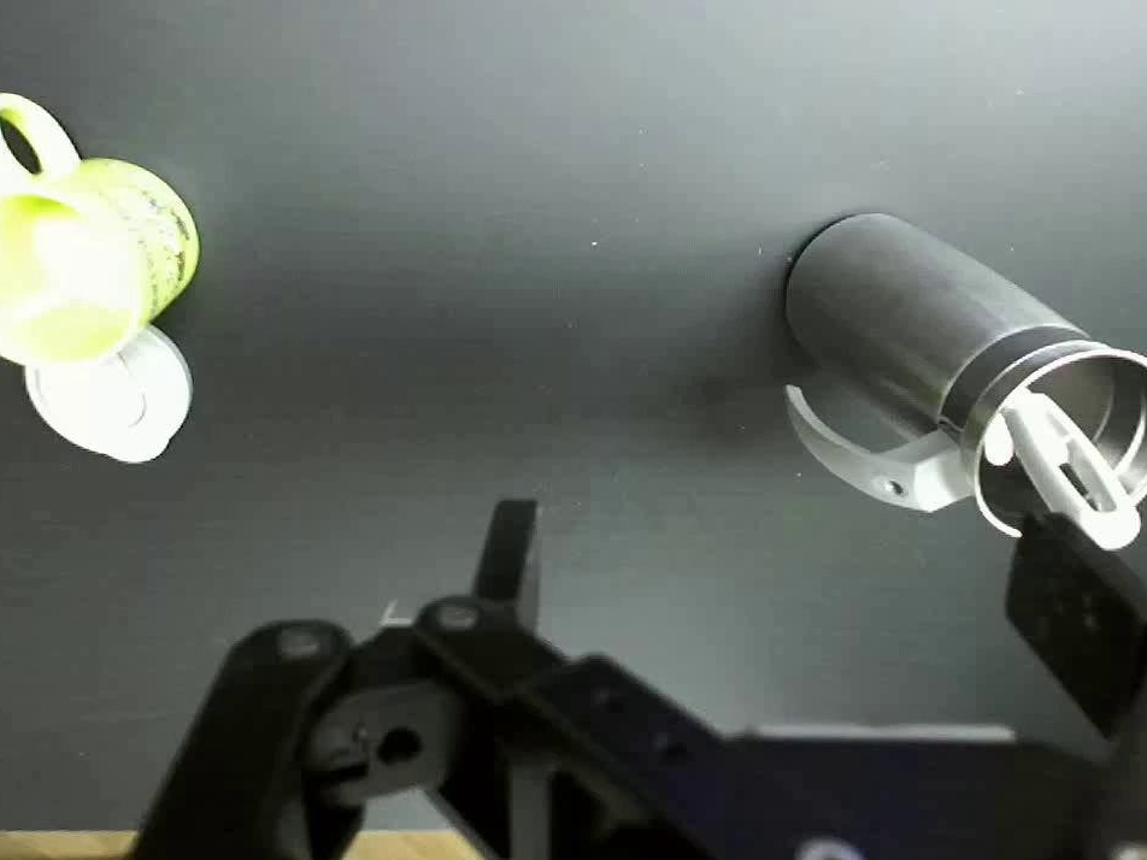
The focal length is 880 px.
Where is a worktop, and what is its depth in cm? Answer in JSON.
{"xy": [586, 325], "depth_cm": 54.2}
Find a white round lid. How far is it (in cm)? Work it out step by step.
Location: (122, 404)
Opposite edges: (50, 427), (190, 380)
Apparent size = √((190 − 50)² + (427 − 380)²) = 148 px
Real size ≈ 8.4 cm
Depth = focal length × real size ÷ apparent size = 880 × 8.4 ÷ 148 = 49.9 cm
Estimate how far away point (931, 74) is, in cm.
50.5
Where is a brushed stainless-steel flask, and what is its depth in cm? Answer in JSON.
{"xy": [912, 300], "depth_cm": 41.6}
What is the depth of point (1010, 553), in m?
0.659
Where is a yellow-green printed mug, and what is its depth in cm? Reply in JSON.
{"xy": [68, 265], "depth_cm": 45.2}
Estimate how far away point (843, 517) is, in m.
0.626
